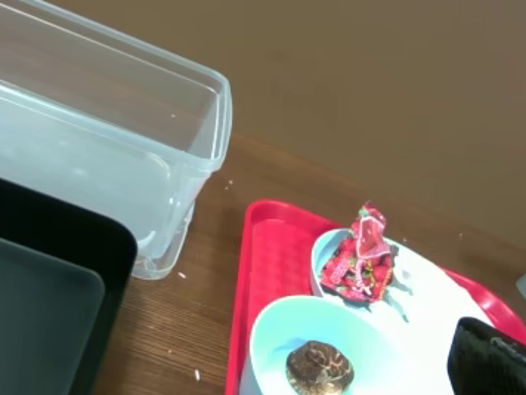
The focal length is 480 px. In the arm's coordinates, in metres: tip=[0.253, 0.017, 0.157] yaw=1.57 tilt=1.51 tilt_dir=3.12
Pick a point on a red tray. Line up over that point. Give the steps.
Red tray: pixel (284, 228)
Going straight down, the gripper lands: below the image
Gap right in the image: about 0.132 m
Gap up in the image: about 0.315 m
Image right, in the arm's axes = (cos(yaw), sin(yaw)) = (cos(1.57), sin(1.57)) = (0.001, 1.000)
Image up, in the arm's axes = (-sin(yaw), cos(yaw)) = (-1.000, 0.001)
Move = gap right * image right + gap up * image up = 0.132 * (0.001, 1.000) + 0.315 * (-1.000, 0.001) = (-0.315, 0.132) m
New position = tip + move = (0.253, 0.017) + (-0.315, 0.132) = (-0.062, 0.149) m
Length of the move = sqrt((-0.315)^2 + 0.132^2) = 0.342 m
Already lined up (within 0.02 m)? 0.342 >= 0.02, so no
